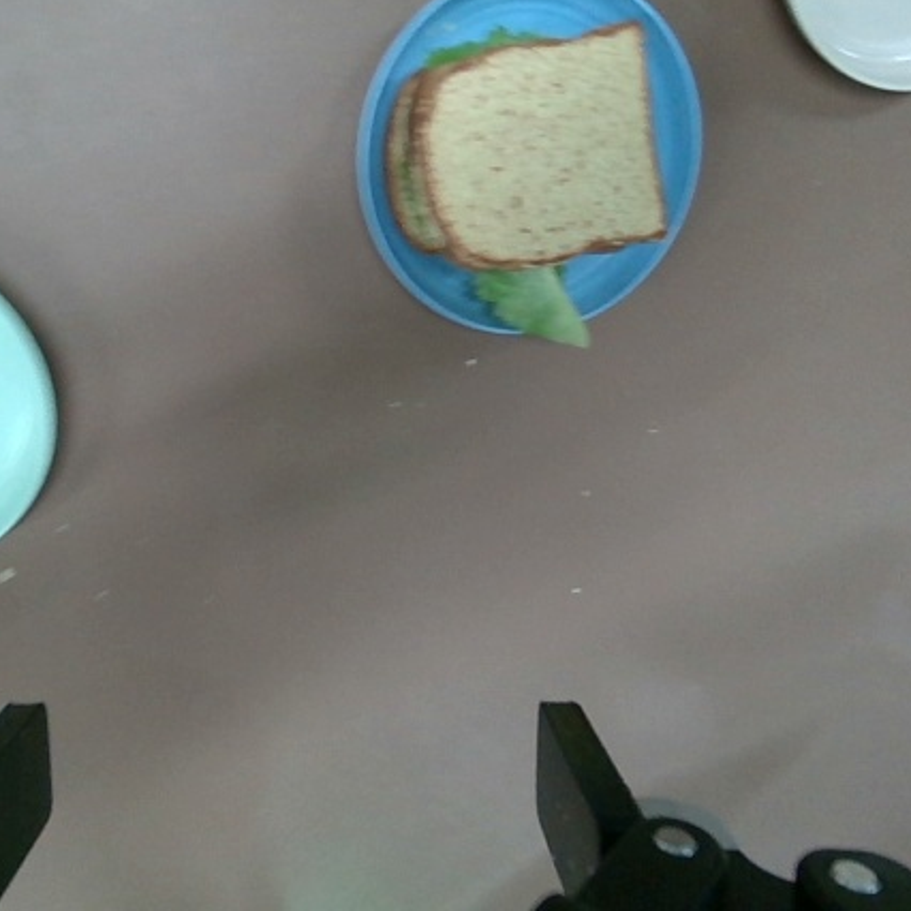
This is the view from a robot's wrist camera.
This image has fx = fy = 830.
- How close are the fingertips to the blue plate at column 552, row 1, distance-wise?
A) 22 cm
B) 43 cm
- B)
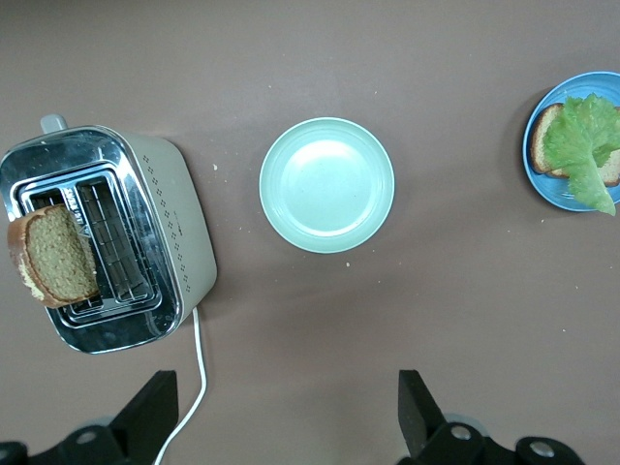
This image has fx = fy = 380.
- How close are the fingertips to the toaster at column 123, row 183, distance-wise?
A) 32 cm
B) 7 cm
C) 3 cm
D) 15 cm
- A)
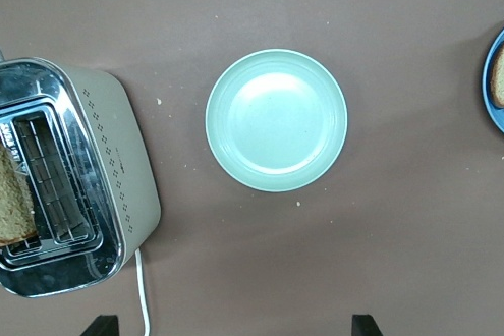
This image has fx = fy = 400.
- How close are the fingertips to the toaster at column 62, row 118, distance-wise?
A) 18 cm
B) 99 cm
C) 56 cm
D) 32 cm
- D)
